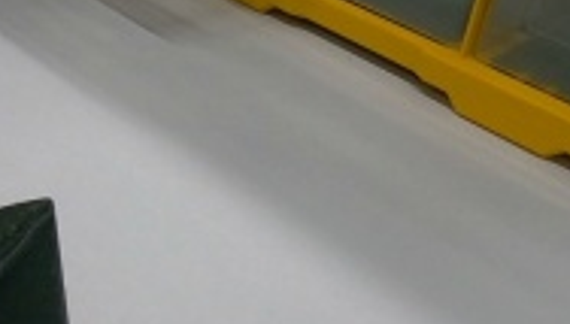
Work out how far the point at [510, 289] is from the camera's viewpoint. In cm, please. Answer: I'd estimate 22.6 cm.
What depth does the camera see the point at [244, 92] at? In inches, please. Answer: Close to 12.5 in.
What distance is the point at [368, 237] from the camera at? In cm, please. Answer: 24.0 cm from the camera.
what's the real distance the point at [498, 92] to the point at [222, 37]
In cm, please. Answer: They're about 15.1 cm apart.
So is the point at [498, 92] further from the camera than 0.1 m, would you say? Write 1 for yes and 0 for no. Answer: 1
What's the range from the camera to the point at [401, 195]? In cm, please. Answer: The point at [401, 195] sits about 26.4 cm away.
